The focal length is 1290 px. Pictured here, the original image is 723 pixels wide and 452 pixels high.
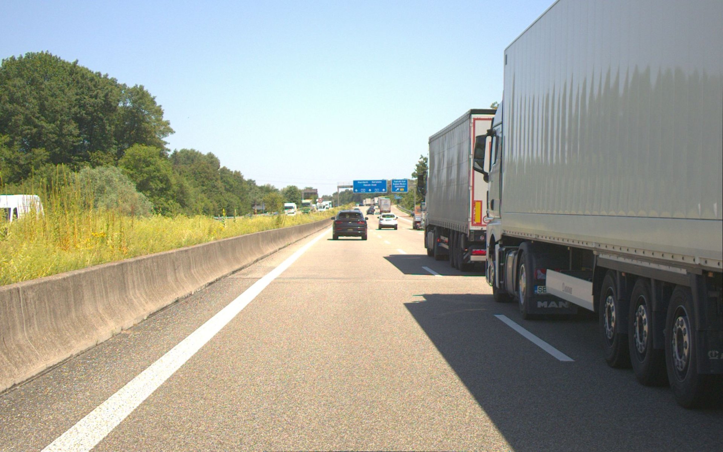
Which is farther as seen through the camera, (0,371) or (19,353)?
(19,353)

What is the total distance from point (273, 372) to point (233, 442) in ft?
12.2

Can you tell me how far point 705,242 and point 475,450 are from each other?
2.43 meters

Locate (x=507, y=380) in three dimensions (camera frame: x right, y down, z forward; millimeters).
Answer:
(1343, 1440, 11714)

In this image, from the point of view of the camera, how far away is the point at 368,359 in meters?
13.3

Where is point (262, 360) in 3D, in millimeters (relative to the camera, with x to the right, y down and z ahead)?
(-980, 1408, 13127)

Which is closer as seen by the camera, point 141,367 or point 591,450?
point 591,450

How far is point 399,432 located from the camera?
353 inches

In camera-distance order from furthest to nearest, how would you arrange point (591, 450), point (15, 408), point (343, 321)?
point (343, 321), point (15, 408), point (591, 450)

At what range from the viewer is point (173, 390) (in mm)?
10947

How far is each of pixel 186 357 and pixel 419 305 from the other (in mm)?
8064

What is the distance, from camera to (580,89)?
14541mm

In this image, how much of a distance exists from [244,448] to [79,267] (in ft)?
24.7

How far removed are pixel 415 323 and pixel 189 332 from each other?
3183 mm

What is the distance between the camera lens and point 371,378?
11785mm

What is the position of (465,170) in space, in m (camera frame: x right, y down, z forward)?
(2.94, -1.41, 35.71)

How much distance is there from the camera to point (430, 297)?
22.8m

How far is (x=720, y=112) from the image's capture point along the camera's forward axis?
29.5 ft

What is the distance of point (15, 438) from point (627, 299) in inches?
238

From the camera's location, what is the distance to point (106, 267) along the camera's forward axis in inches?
643

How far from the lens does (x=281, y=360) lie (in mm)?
13163

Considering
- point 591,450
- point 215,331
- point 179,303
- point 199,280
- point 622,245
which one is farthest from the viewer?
point 199,280

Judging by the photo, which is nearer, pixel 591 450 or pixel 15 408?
pixel 591 450
